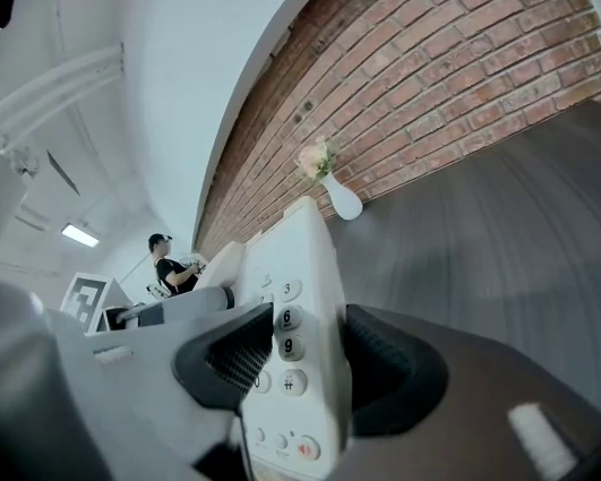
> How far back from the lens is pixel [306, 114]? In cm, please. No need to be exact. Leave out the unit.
53
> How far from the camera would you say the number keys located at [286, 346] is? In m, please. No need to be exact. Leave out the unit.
0.10
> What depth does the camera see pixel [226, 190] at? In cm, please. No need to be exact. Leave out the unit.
117
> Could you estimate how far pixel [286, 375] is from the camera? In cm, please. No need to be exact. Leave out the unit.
9
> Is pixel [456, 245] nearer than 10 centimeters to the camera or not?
no
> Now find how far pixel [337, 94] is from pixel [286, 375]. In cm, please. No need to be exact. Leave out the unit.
65
